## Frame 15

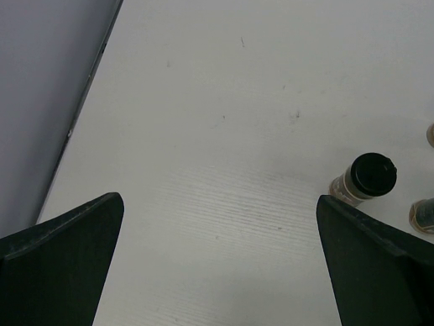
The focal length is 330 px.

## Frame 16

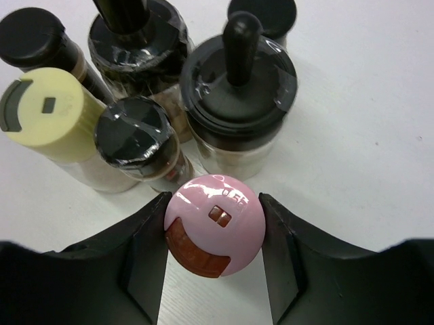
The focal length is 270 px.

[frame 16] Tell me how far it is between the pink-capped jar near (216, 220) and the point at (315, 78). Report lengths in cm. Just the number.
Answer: 20.1
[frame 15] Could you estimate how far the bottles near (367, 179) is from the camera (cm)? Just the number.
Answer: 28.5
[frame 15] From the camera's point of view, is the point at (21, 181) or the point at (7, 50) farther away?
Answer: point at (21, 181)
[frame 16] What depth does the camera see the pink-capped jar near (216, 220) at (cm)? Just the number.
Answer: 11.6
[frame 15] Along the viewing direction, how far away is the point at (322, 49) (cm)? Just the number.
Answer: 44.2
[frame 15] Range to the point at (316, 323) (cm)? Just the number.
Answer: 35.2
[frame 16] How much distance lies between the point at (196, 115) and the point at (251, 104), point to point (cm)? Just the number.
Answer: 2.8
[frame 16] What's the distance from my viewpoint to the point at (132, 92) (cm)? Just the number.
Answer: 15.5
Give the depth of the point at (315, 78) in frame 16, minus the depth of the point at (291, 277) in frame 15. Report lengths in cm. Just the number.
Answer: -11.0
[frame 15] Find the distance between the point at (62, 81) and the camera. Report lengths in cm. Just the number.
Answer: 47.8
